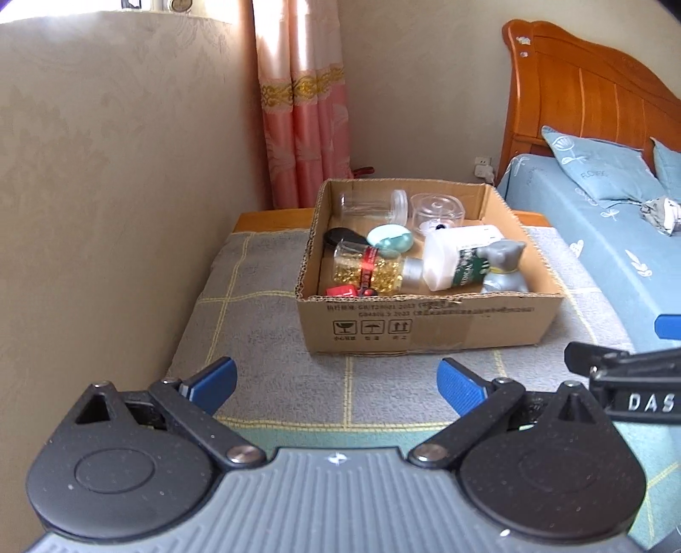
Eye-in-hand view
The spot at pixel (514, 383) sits 9 cm from the camera.
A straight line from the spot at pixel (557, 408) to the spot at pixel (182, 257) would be 40 cm long.
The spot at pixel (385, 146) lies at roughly 129 cm from the camera.
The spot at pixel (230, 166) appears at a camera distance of 52 cm.
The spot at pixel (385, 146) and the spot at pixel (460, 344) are 121 cm apart.
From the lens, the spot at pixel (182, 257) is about 36 cm away.
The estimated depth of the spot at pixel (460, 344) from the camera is 29 cm.
